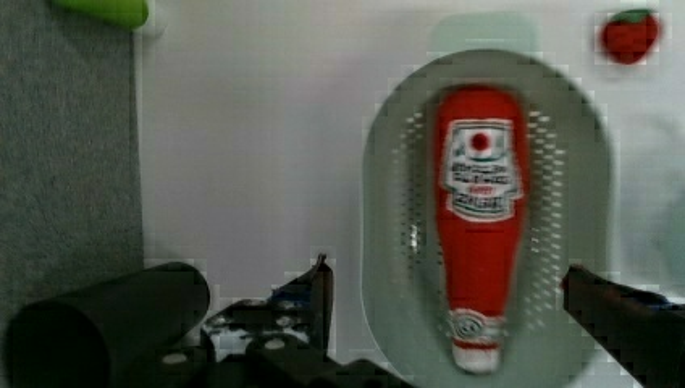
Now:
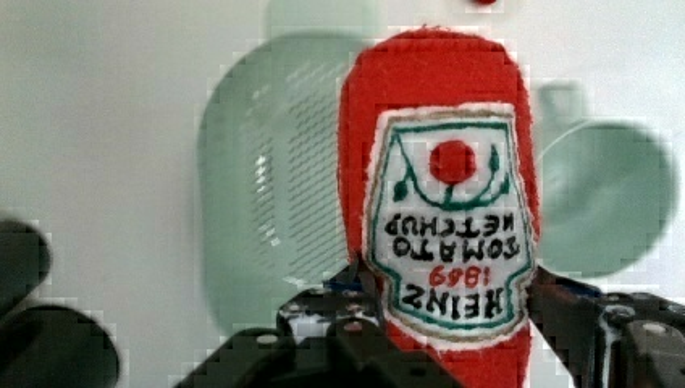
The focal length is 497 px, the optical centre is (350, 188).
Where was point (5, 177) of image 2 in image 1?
out of view
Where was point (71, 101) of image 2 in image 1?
out of view
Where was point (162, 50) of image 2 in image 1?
out of view
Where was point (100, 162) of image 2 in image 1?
out of view
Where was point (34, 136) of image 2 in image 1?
out of view
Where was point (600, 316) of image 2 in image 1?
on the gripper
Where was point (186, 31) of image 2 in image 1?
out of view
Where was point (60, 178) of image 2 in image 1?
out of view
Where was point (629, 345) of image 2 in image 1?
on the gripper
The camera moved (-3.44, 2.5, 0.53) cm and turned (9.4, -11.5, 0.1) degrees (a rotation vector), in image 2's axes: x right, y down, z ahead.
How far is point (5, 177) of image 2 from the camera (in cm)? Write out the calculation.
Match in image 1: out of view, so can't triangulate
Depth ~ 40.2 cm
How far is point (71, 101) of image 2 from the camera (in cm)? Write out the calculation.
Match in image 1: out of view, so can't triangulate
Depth ~ 39.5 cm
